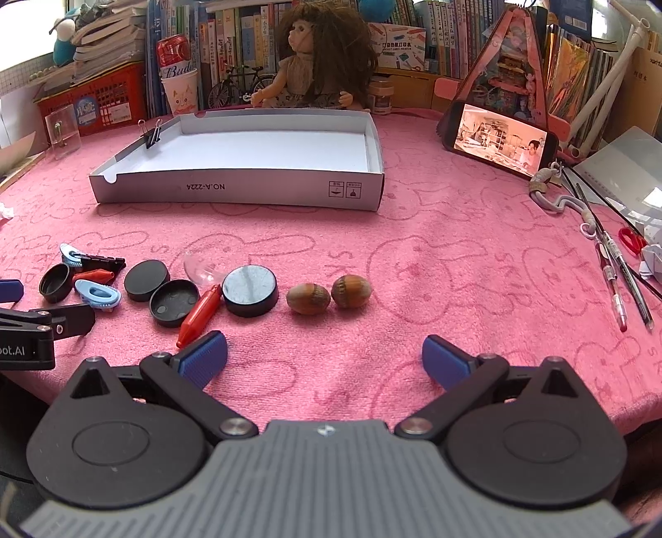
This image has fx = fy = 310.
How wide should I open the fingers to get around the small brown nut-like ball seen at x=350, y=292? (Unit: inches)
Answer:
0.9
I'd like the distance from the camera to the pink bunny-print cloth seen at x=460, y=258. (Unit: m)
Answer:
0.218
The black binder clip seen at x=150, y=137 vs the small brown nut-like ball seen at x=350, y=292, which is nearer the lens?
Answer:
small brown nut-like ball
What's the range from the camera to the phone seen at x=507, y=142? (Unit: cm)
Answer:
35.6
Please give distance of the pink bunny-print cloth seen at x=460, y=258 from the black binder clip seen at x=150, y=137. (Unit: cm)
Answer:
40.4
